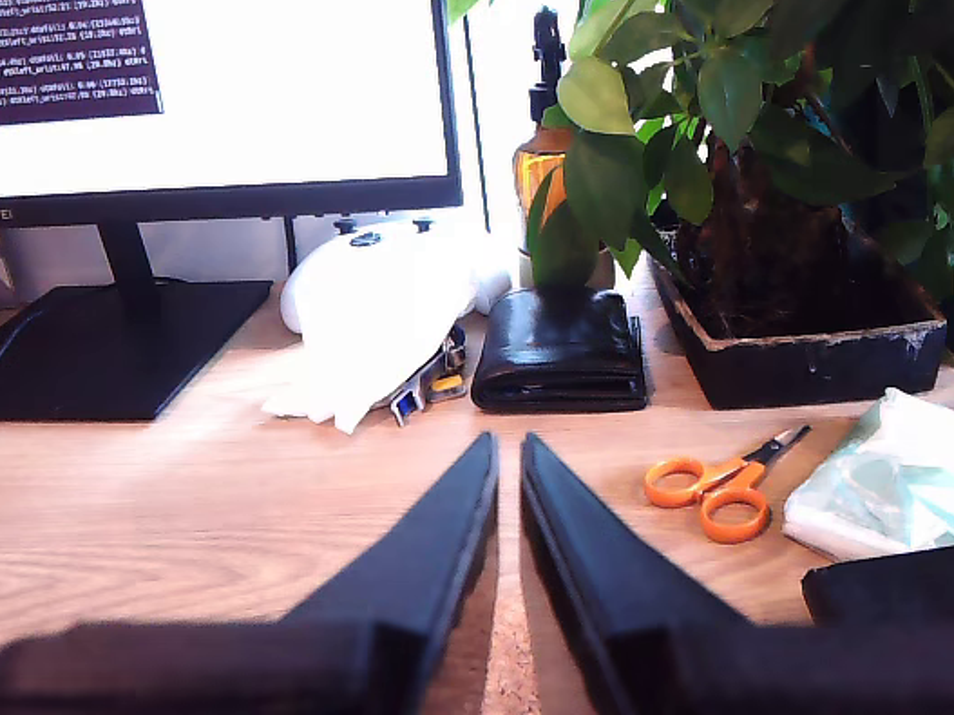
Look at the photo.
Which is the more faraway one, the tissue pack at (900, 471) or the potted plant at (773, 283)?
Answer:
The potted plant.
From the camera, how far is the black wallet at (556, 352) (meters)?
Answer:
0.45 meters.
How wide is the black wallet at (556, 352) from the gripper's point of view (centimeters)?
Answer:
9 centimeters.
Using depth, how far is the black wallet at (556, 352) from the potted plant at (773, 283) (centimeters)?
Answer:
14 centimeters.
